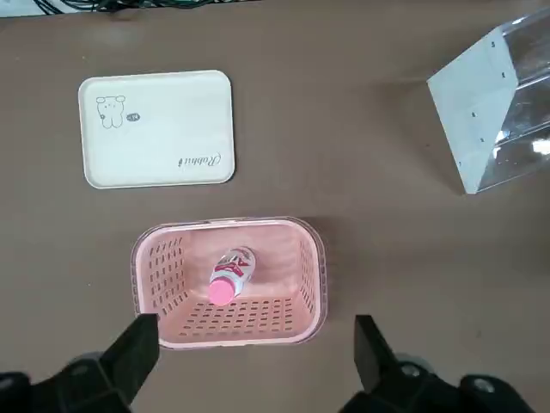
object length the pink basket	298 mm.
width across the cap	37 mm.
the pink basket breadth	199 mm.
